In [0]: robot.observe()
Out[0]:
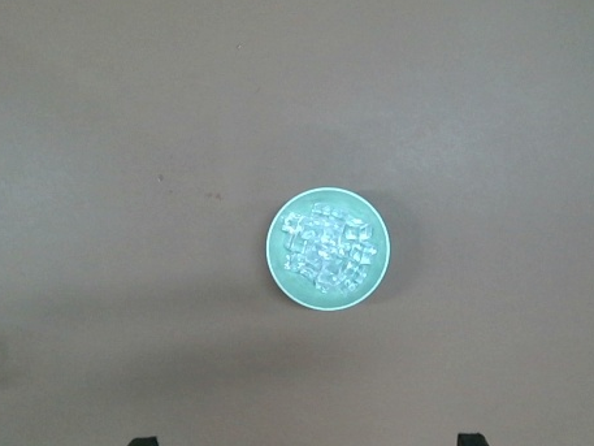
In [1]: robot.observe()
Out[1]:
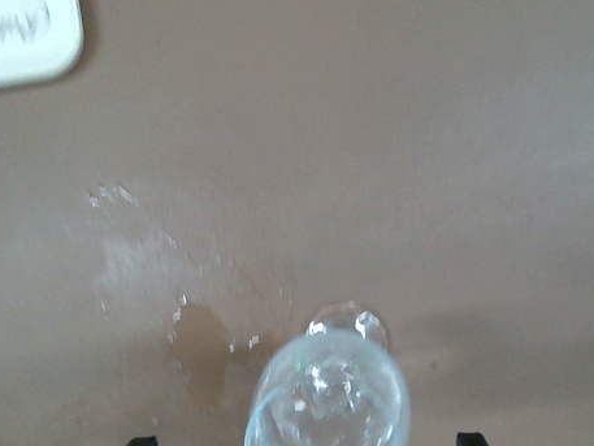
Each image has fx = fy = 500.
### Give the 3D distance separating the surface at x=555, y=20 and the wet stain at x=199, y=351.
roughly 376 mm

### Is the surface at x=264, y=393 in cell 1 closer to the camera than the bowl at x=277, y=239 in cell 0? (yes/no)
yes

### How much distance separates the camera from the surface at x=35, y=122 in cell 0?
roughly 625 mm

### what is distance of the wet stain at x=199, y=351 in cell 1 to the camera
roughly 407 mm

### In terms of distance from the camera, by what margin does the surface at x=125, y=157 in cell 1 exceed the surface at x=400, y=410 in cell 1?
roughly 189 mm

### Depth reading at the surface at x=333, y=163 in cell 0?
roughly 592 mm

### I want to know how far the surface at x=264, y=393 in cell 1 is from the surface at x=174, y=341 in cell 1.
roughly 205 mm

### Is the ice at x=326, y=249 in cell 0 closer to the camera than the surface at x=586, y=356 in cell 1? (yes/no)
no

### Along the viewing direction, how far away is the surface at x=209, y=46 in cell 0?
roughly 600 mm

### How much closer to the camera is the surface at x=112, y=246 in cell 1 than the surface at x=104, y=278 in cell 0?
205 mm

